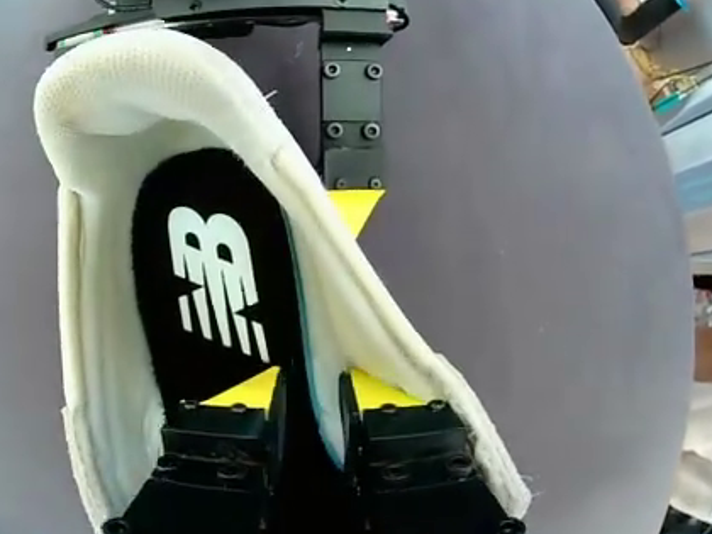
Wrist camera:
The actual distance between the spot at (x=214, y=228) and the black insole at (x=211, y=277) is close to 1.8 cm.
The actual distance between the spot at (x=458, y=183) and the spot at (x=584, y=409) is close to 17.8 cm.
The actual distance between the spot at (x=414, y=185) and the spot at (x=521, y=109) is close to 10.0 cm.
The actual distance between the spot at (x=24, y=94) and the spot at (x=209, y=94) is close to 20.2 cm.
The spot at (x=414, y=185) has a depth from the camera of 17.8 cm.
